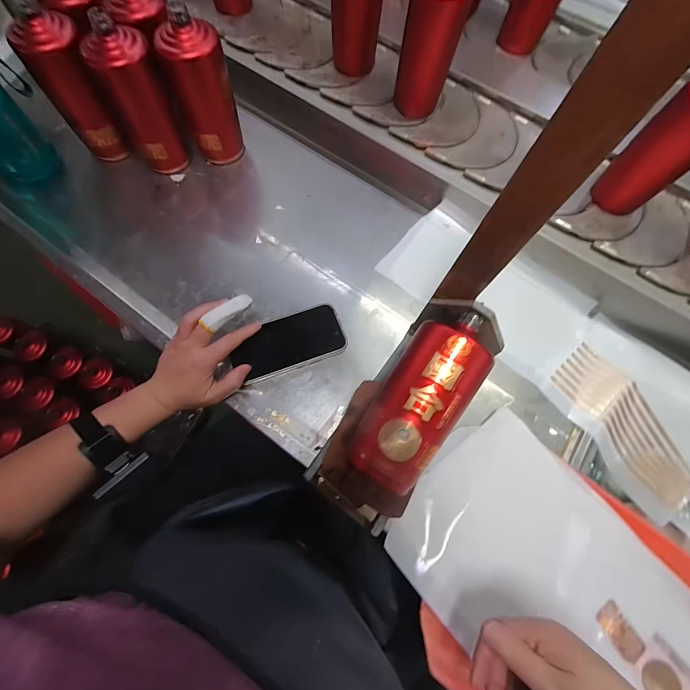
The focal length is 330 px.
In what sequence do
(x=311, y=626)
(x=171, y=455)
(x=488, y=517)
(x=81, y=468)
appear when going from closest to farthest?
(x=311, y=626) → (x=81, y=468) → (x=488, y=517) → (x=171, y=455)

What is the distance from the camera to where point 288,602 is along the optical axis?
283mm

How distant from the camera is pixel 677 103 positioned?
16.46 inches

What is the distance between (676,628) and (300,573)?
1.342 ft

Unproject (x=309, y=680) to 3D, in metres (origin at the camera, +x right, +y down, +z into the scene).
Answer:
(-0.025, 0.225, 0.224)

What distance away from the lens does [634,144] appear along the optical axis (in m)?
0.482

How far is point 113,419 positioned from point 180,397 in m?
0.077

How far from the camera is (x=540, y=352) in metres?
0.485

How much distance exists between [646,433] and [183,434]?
98.0cm

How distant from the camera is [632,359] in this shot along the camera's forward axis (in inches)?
19.69

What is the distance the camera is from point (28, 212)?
0.513 m

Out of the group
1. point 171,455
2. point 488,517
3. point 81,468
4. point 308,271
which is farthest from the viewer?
point 171,455

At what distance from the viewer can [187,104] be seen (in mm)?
485

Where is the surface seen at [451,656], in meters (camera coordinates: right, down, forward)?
(0.110, 0.321, 0.349)

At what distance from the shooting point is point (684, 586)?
37.8cm

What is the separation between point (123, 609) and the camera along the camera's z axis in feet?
0.641

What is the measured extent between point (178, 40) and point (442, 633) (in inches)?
30.09

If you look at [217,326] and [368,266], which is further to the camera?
[368,266]

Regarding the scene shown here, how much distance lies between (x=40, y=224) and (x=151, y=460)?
620mm

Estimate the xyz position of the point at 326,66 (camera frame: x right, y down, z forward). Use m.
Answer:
(-0.037, -0.519, 0.620)

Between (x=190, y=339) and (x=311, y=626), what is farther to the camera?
(x=190, y=339)

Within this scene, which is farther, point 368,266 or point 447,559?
point 368,266

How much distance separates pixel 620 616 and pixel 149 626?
46.4cm
